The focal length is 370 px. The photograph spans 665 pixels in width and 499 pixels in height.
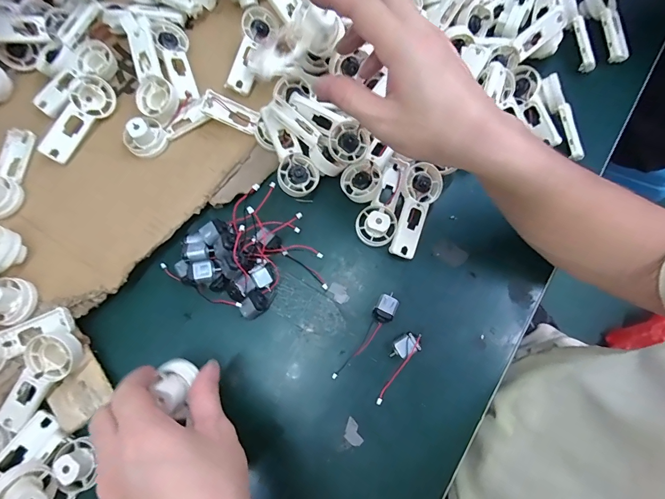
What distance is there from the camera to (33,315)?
322 millimetres

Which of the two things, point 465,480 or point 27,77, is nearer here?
point 465,480

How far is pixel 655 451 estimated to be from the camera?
0.212 meters

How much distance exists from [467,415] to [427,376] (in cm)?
4.6

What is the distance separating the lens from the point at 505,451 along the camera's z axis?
31.5 cm

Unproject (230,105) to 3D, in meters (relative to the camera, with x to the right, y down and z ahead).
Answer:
(-0.105, -0.148, 0.380)

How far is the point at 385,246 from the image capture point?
0.364 metres

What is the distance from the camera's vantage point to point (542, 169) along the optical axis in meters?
0.249

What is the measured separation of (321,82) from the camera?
0.253 meters

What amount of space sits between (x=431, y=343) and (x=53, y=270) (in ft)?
1.164

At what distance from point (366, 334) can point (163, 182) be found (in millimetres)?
246

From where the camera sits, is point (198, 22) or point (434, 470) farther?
point (198, 22)

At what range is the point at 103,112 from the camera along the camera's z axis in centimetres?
38.1

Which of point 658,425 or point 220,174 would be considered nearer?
point 658,425

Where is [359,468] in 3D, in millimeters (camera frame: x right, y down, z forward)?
(23, 188, 315)

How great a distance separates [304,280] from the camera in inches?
14.15

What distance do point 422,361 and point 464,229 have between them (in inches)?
5.48

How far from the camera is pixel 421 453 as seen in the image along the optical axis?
12.63 inches

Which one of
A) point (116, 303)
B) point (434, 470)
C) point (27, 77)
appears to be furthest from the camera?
point (27, 77)

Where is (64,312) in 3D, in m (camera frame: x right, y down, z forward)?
(-0.234, 0.055, 0.322)

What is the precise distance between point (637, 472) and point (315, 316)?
0.806ft

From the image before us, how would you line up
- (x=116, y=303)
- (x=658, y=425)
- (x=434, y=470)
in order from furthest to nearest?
(x=116, y=303) > (x=434, y=470) > (x=658, y=425)

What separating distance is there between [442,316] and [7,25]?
1.692ft
